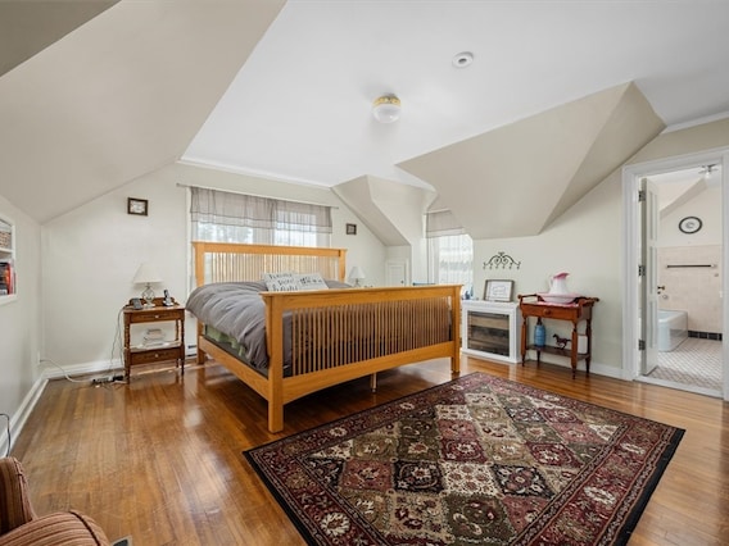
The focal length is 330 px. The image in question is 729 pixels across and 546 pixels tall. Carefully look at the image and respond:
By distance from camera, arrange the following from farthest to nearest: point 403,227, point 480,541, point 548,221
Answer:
point 403,227, point 548,221, point 480,541

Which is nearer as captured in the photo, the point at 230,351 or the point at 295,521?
the point at 295,521

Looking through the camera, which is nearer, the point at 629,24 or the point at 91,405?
the point at 629,24

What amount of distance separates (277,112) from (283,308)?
1705 mm

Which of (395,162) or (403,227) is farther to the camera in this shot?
(403,227)

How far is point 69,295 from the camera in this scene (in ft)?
11.3

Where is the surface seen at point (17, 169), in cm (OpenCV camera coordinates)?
(-196, -59, 197)

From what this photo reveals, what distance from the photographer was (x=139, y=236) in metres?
3.80

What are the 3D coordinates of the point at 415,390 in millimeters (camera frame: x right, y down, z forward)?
(459, 1046, 2916)

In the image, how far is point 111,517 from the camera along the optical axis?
1.47 metres

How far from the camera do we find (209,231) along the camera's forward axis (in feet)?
13.9

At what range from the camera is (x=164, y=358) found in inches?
131

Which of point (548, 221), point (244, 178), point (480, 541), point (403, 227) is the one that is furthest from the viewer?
point (403, 227)

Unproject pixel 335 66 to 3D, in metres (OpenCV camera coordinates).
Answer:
(-0.18, -1.33, 2.13)

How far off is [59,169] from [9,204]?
0.45 m

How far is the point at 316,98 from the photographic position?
2.55 metres

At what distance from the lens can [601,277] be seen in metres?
3.27

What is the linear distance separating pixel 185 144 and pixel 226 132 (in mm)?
385

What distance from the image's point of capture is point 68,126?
6.03 ft

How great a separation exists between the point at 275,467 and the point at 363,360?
1122mm

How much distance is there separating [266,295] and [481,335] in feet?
9.73

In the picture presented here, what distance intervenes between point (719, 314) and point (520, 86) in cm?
530

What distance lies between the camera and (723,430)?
6.85ft
